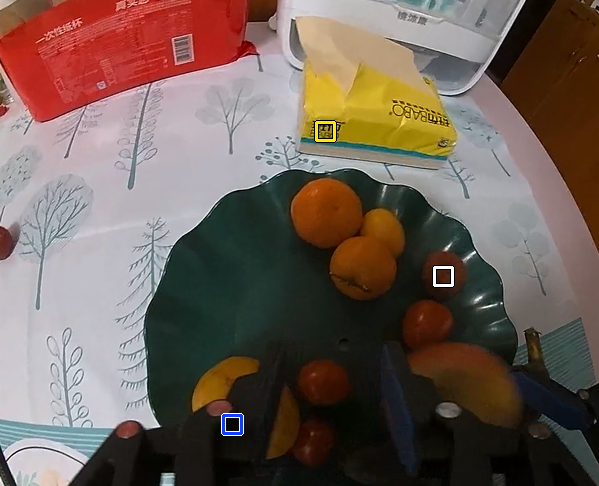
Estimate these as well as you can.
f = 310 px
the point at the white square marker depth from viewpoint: 189 mm
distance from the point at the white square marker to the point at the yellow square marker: 142 mm
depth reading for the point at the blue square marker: 72 mm
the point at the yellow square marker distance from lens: 237 mm
